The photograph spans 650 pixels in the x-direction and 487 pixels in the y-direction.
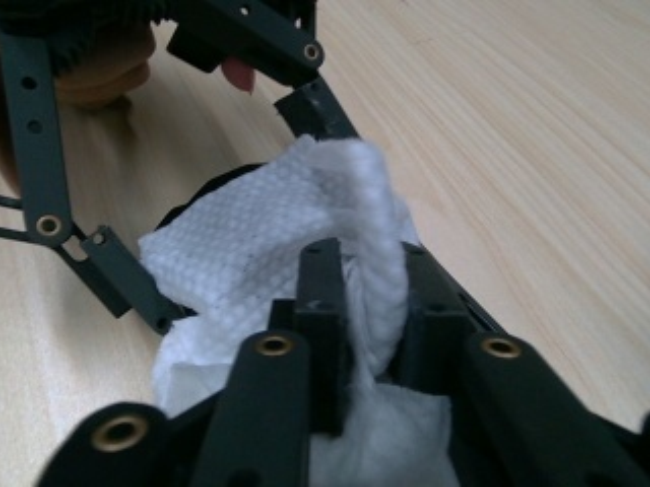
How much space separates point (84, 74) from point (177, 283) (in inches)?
3.64

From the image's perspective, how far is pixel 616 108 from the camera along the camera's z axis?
24.5 cm

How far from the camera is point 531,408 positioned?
56 millimetres

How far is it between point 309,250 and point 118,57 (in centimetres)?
10.7

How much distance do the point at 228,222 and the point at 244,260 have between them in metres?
0.012

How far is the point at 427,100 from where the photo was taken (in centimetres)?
22.6

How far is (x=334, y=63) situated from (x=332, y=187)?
0.516ft

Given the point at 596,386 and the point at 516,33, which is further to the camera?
the point at 516,33

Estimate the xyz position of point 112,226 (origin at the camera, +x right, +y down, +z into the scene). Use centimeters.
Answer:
(-7.8, -0.6, 15.9)

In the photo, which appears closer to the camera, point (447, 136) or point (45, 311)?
point (45, 311)

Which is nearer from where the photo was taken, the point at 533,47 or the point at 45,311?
the point at 45,311

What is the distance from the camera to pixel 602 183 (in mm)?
207

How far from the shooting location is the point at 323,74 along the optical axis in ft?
0.746

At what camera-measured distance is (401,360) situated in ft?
0.264

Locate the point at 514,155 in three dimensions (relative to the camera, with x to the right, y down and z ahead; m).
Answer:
(0.090, -0.042, 0.211)

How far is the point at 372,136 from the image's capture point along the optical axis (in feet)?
0.673

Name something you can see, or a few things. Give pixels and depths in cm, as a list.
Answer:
- white wipe (273, 254): 9.8 cm

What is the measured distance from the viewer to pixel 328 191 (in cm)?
10.0
